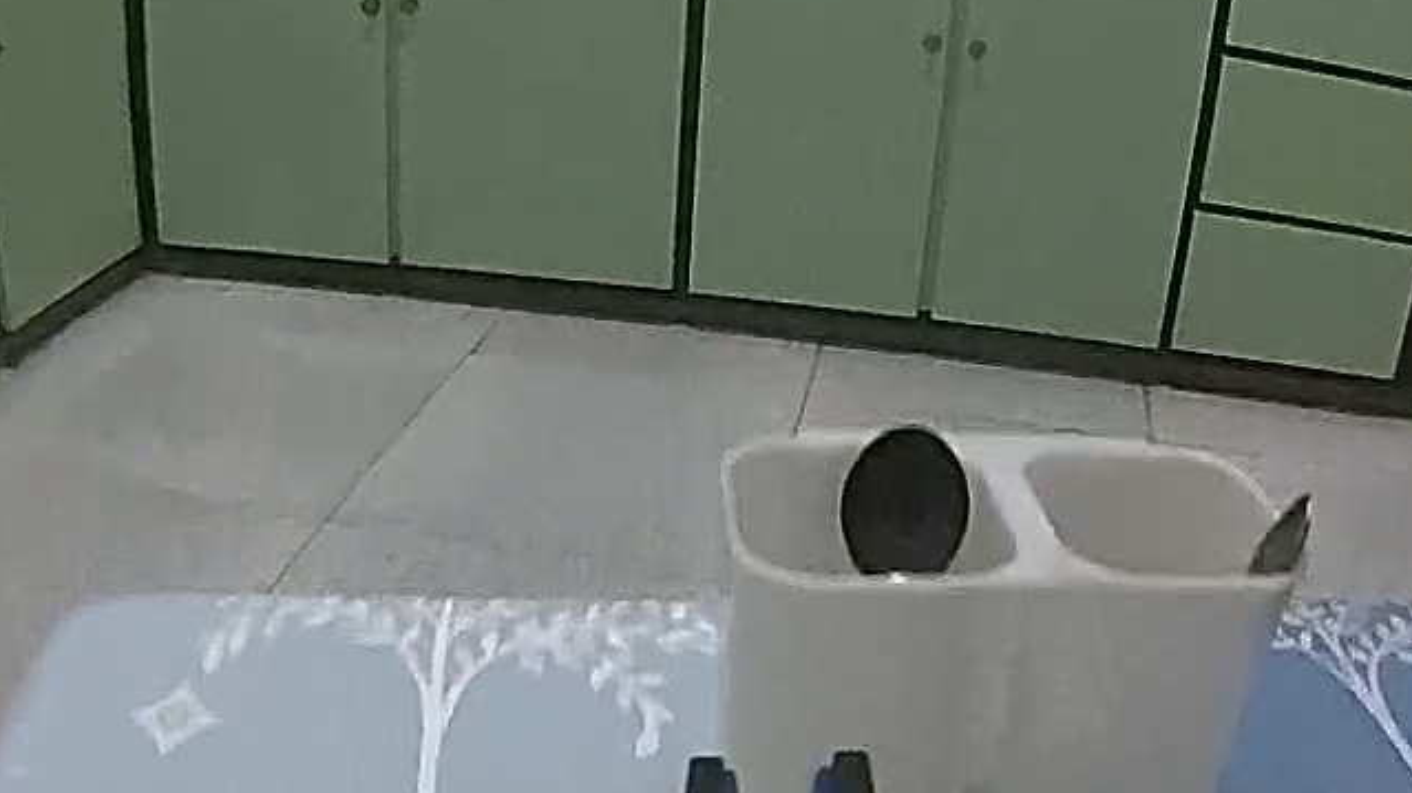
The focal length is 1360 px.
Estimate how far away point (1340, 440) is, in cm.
190.1
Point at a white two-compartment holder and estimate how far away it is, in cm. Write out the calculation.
Pixel: (1048, 701)
Edges: (725, 679), (1247, 679)
Size in the image = 1247 - 725 = 522 px
Real size ~ 14.0 cm
Depth = focal length * real size / size in the image = 1360 * 14.0 / 522 = 36.5 cm
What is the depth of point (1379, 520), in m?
1.70
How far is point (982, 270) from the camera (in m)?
1.99
